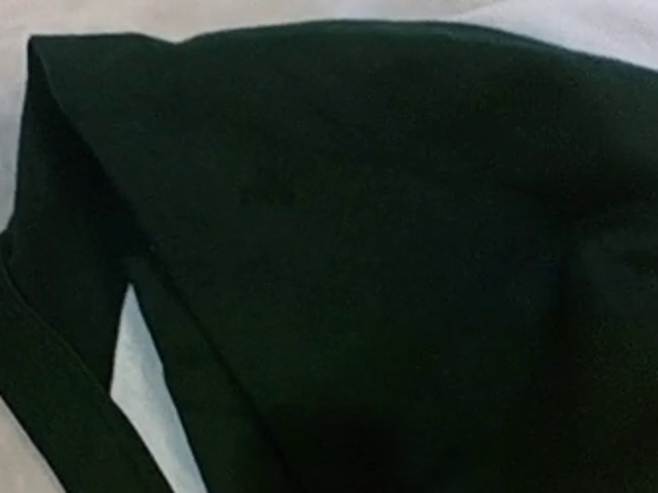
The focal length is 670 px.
The segment joining the surface at (242, 343) and the surface at (266, 418) has a length of 2 centimetres.
From the lens, the surface at (252, 175) is about 17 centimetres away.
The Euclidean distance from the surface at (615, 84) to the surface at (573, 383) measures 8 centimetres.
Along the camera's viewing axis, the surface at (183, 103) is 17 centimetres out.
